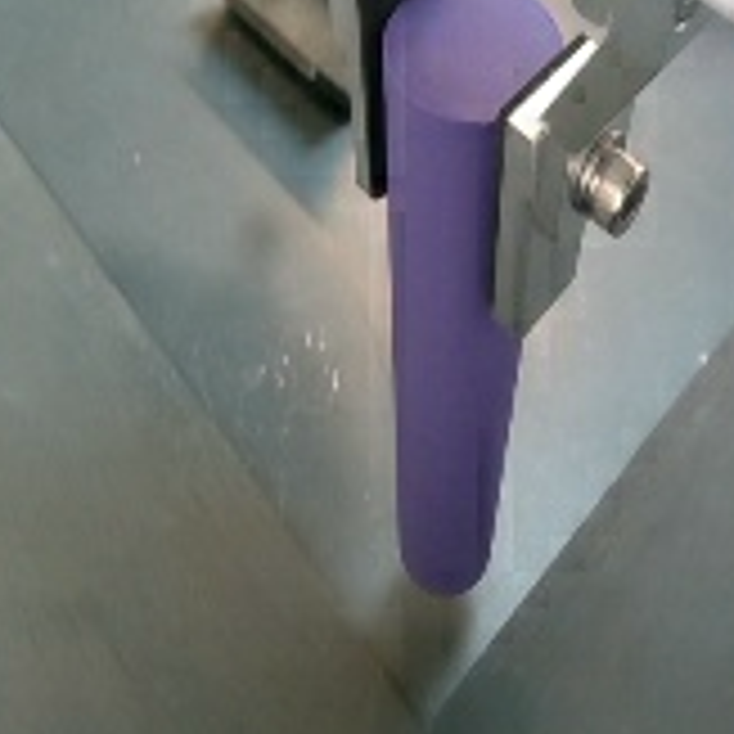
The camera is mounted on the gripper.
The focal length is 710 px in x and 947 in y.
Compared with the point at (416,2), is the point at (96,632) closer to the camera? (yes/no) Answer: no
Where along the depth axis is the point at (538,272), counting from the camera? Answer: 12.4 centimetres
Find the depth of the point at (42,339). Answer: 26.5 centimetres
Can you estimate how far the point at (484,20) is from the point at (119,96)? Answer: 32.7 centimetres
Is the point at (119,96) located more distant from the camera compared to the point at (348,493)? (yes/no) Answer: yes
